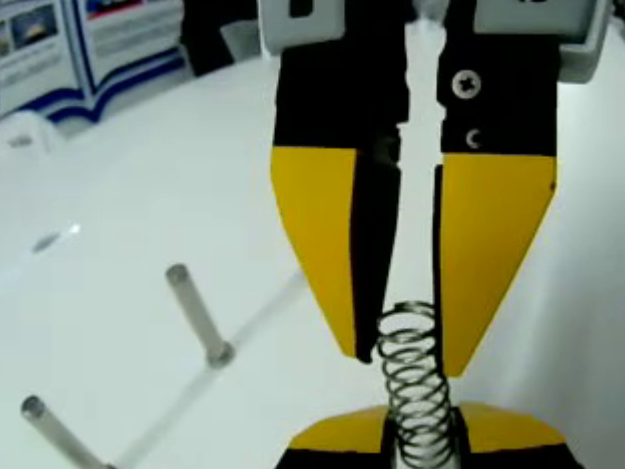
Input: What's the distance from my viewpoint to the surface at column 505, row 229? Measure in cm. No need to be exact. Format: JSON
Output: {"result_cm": 7}
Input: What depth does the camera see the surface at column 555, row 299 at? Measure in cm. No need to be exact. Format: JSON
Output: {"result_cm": 19}
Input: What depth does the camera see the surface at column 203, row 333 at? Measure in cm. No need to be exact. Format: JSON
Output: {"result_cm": 20}
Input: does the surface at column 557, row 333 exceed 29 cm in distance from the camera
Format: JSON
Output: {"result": false}
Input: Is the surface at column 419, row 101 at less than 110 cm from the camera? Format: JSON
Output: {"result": true}
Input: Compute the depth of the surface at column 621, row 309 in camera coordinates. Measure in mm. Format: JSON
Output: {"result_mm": 171}
